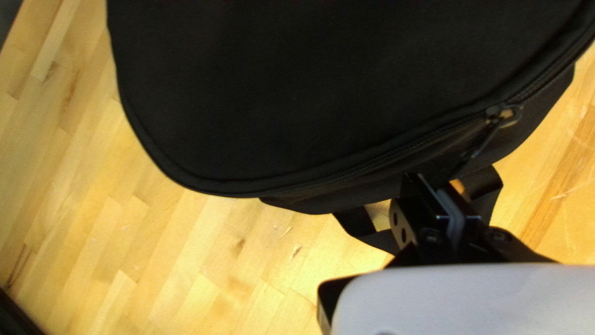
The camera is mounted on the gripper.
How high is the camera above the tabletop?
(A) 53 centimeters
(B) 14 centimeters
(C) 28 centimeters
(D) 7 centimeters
C
